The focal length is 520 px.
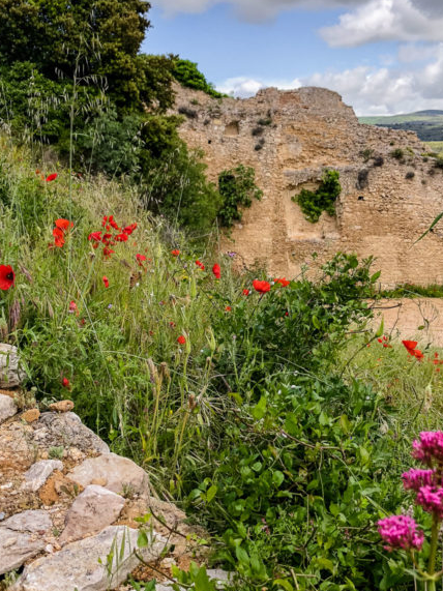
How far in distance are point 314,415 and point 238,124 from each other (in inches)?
606

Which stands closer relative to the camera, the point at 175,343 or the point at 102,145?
the point at 175,343

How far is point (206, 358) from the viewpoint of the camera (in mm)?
2464

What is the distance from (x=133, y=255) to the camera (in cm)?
367

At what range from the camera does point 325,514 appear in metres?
1.51

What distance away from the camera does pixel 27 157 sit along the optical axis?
5865 millimetres

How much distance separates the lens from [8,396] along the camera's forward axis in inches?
89.4

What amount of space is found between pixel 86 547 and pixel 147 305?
1.53 metres

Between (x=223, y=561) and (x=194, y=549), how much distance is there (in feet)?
0.31

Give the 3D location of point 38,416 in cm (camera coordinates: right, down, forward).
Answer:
(-78, 52, 222)

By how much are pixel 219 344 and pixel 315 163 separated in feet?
48.1

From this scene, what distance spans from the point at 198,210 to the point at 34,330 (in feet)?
32.5

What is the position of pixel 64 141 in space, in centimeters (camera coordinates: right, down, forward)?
(-299, -294, 973)

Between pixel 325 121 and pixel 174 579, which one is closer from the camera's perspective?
pixel 174 579

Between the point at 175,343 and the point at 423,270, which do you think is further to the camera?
the point at 423,270

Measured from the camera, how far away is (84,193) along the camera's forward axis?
482cm

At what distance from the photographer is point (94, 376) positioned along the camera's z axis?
7.96ft

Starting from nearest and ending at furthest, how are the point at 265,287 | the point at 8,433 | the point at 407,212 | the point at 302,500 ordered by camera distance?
the point at 302,500
the point at 8,433
the point at 265,287
the point at 407,212

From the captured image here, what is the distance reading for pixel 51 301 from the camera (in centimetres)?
270

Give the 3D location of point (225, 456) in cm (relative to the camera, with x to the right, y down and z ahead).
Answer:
(1, 54, 178)

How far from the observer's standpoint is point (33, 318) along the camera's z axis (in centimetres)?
282

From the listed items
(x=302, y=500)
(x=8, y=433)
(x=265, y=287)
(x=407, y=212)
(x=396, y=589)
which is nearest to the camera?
(x=396, y=589)

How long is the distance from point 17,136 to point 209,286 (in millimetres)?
5274
